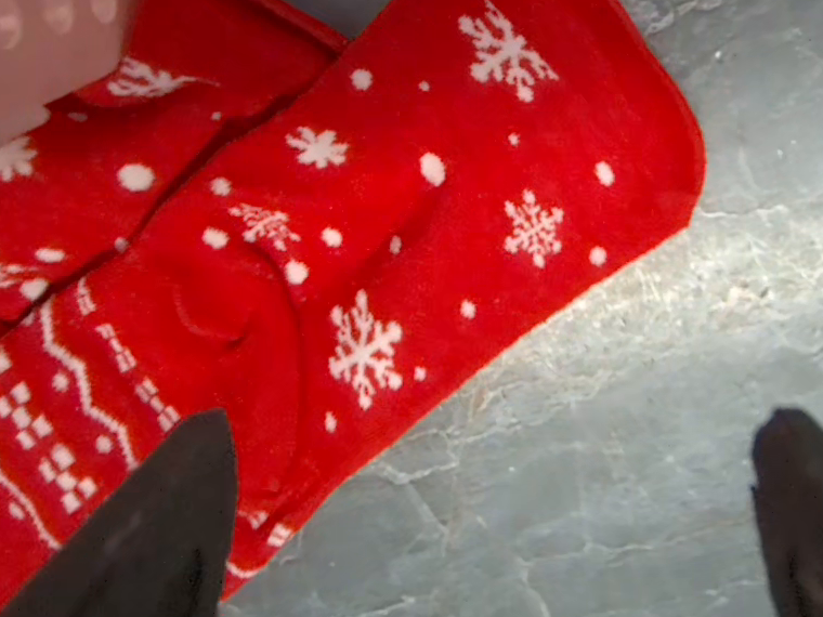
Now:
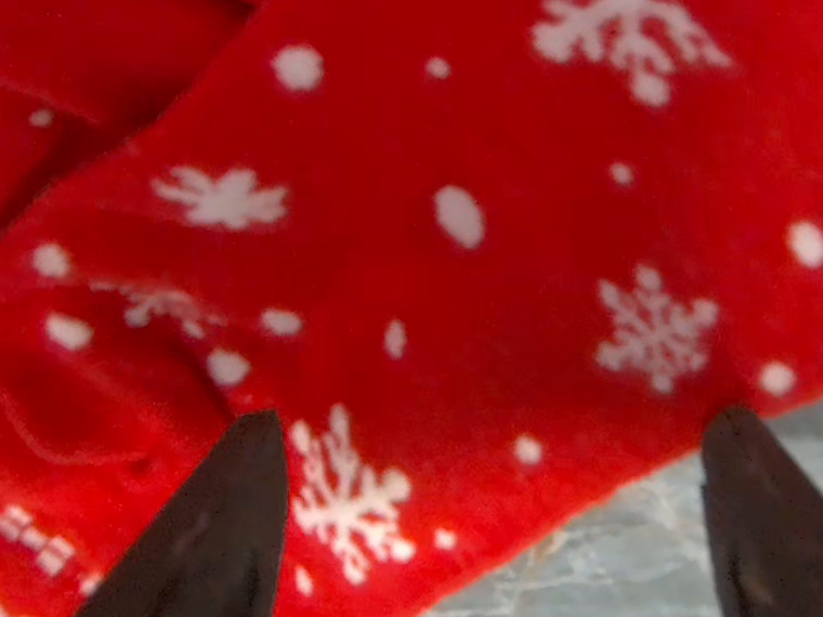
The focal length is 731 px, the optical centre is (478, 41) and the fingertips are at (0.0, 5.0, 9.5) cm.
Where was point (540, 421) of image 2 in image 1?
[474, 289]
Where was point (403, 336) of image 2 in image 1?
[399, 242]
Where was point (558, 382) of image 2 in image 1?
[483, 264]
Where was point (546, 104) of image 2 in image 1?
[475, 104]
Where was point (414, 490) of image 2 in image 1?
[403, 335]
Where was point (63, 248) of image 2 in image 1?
[227, 180]
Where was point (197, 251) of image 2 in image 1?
[296, 184]
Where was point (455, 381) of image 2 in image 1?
[428, 266]
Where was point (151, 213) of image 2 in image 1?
[279, 156]
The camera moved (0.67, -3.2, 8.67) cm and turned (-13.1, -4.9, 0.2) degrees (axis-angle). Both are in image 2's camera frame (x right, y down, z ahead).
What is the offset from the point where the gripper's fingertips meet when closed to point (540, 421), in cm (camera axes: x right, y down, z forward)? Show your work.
In image 1: (474, 289)
Lens distortion: small
Corrected for the turn = (474, 289) rotated by (13.1, 4.9, -0.2) degrees = (536, 113)
Disparity in y = 113 − 421 = -308 px
Pixels from centre = 113 − 41 = 72 px
Depth = (focal length × move down − pixels from centre × move ahead) / disparity = (731 × (-3.2) − 72 × 8.67) / (-308) = (-2339.2 − 624.24) / (-308) = -2963.44 / (-308) = 9.6 cm
Right of the camera ≈ 0.8 cm
Down from the camera ≈ 4.7 cm
Offset = (right, down, depth) − fingertips = (0.8, 4.7, 9.6) − (0.0, 5.0, 9.5) = (0.8, -0.3, 0.1) cm
Would the fingertips close on that exact spot? yes
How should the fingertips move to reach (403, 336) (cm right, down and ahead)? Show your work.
In image 1: (399, 242)
Lens distortion: small
Corrected for the turn = (399, 242) rotated by (13.1, 4.9, -0.2) degrees = (464, 69)
Disparity in y = 69 − 336 = -267 px
Pixels from centre = 69 − 41 = 28 px
Depth = (focal length × move down − pixels from centre × move ahead) / disparity = (731 × (-3.2) − 28 × 8.67) / (-267) = (-2339.2 − 242.76) / (-267) = -2581.96 / (-267) = 9.7 cm
Right of the camera ≈ -1.0 cm
Down from the camera ≈ 3.6 cm
Offset = (right, down, depth) − fingertips = (-1.0, 3.6, 9.7) − (0.0, 5.0, 9.5) = (-1.0, -1.4, 0.2) cm
Would the fingertips close on that exact spot? maybe
